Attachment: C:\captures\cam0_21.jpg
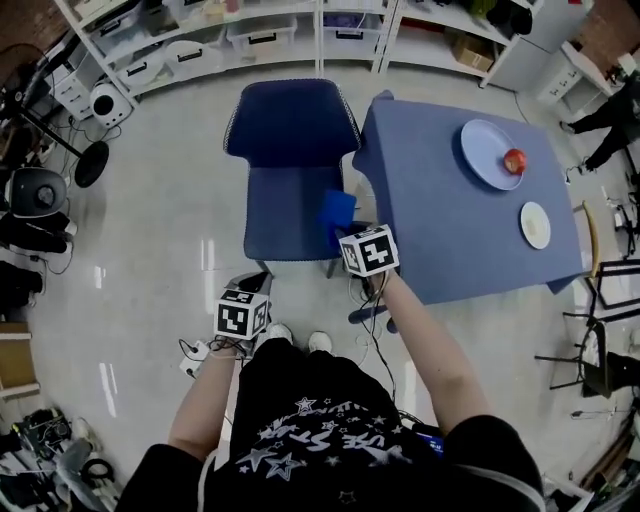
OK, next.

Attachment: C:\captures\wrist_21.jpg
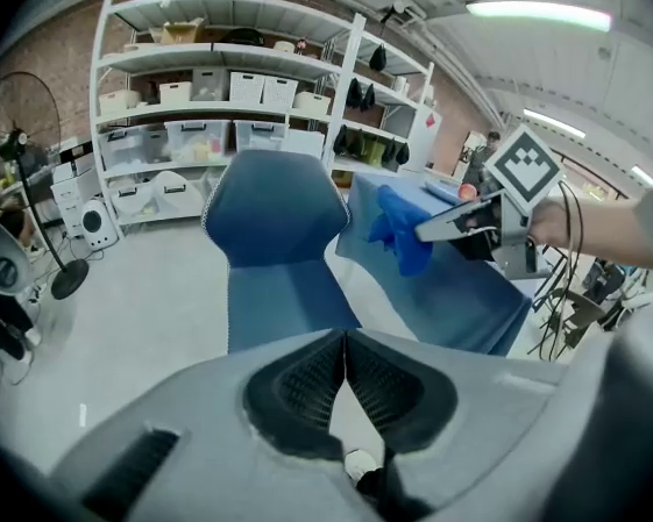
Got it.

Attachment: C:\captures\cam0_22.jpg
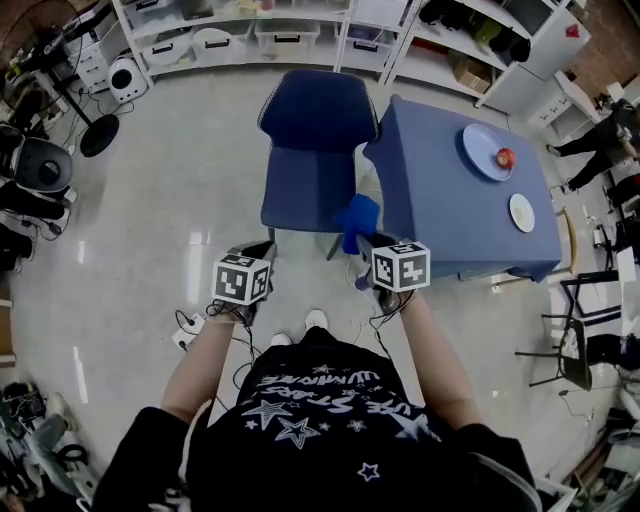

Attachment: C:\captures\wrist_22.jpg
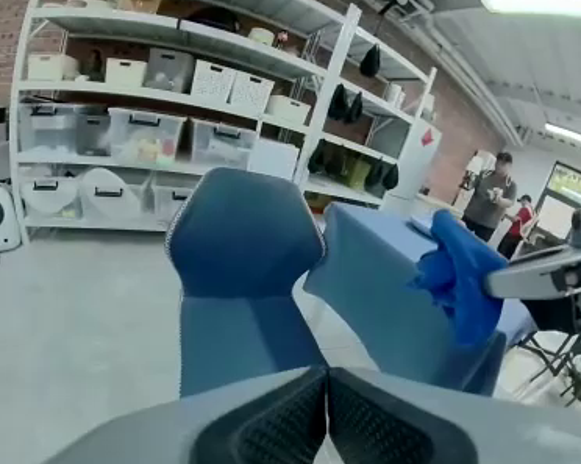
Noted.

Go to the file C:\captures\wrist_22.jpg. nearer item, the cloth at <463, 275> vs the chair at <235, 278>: The cloth
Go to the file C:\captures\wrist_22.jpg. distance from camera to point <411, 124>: 223.2 cm
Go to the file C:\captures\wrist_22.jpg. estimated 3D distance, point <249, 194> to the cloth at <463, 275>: 62.7 cm
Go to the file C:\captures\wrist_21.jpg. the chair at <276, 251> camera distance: 64.6 cm
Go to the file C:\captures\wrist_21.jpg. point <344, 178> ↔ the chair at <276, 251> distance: 188.9 cm
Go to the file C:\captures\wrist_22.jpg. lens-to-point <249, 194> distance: 72.5 cm
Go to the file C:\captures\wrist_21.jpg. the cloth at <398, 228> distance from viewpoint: 24.0 cm
